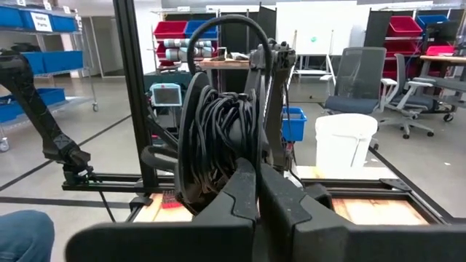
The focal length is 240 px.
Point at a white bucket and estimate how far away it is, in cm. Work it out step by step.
Position in the image: (345, 130)
Endpoints: (317, 143), (370, 142)
Size in the image = √((370 - 317)² + (143 - 142)²) = 53 px
Actual size ≈ 37.9 cm
Depth = focal length · actual size / size in the image = 240 · 37.9 / 53 = 171.6 cm
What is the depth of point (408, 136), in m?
3.016
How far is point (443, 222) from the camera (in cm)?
53.8
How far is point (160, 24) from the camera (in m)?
3.624
